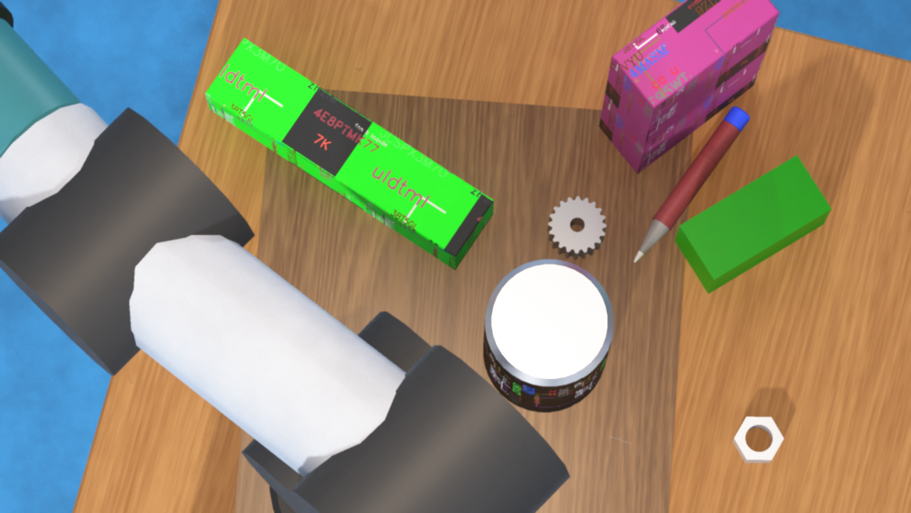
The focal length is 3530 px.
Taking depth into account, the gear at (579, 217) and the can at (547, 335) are 0.13 meters apart.
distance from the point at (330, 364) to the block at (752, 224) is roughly 0.34 meters
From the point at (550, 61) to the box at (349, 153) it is 0.15 meters.
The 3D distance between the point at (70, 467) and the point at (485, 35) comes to 0.86 meters.
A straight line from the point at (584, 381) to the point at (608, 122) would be 0.17 meters long.
